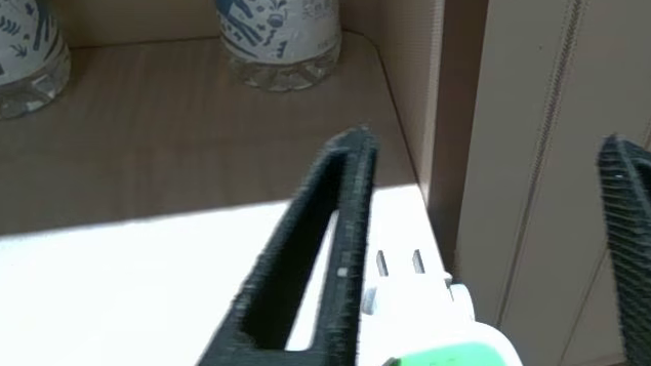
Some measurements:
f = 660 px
Q1. Is the distance from the camera to the surface at (249, 172) greater than the distance to the surface at (392, 321)?
A1. yes

Q2. The surface at (127, 365) or the surface at (246, 192), farther from camera? Reply in plain English.
A2. Comparing how far the surface at (127, 365) and the surface at (246, 192) are from the camera, the farther is the surface at (246, 192).

Q3. Give me the depth of the surface at (82, 209). In cm, please. Reply in plain English.
A3. The camera is separated from the surface at (82, 209) by 36.3 centimetres.

Q4. Find the depth of the surface at (295, 10). In cm, please. Reply in plain English.
A4. The depth of the surface at (295, 10) is 36.9 centimetres.

Q5. What's the range from the camera to the surface at (64, 235), in cm? Reply in plain English.
A5. The surface at (64, 235) sits 35.2 centimetres from the camera.

Q6. Straight-line distance, the surface at (249, 172) to the surface at (64, 235), in cm? Reply in plain English.
A6. The distance separating the surface at (249, 172) and the surface at (64, 235) is roughly 9.8 centimetres.

